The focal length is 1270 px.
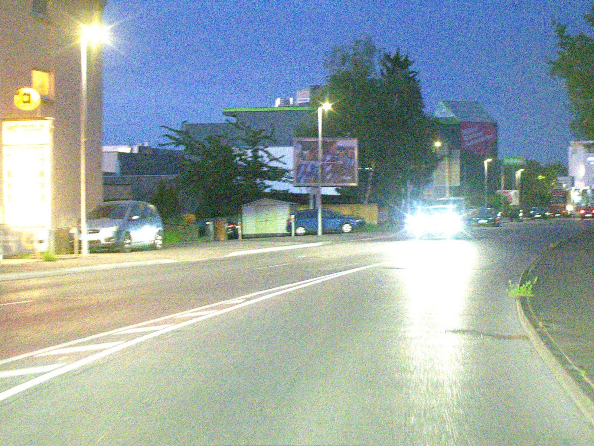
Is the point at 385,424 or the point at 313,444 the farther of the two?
the point at 385,424

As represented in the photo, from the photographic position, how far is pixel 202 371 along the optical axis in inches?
432

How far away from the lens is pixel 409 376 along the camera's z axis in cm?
1095

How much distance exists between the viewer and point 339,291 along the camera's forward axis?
20.4 metres

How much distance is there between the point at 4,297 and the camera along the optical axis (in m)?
19.6

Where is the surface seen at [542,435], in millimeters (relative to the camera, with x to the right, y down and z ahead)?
(1606, 1375, 8338)

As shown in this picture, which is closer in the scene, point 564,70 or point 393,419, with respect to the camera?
point 393,419

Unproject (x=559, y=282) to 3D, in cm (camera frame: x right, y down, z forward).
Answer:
(436, 98, 2120)

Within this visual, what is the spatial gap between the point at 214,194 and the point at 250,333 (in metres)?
58.3

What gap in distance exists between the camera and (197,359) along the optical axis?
11.9m

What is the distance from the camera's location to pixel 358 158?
7377cm

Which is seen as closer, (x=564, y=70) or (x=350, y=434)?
(x=350, y=434)

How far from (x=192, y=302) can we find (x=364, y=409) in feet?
31.4

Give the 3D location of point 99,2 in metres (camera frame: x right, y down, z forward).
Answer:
(-7.77, -8.61, 49.95)

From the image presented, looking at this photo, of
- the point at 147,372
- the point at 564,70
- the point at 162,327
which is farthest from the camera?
the point at 564,70

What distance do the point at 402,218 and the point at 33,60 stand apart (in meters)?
35.5

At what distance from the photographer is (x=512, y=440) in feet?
26.6

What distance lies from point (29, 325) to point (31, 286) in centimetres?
707

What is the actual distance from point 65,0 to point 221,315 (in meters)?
33.0

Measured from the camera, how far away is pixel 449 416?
8959mm

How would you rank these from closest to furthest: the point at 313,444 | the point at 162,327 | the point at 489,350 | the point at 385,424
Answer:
the point at 313,444 < the point at 385,424 < the point at 489,350 < the point at 162,327

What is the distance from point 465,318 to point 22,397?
25.5 feet

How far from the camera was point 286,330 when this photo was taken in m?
14.5
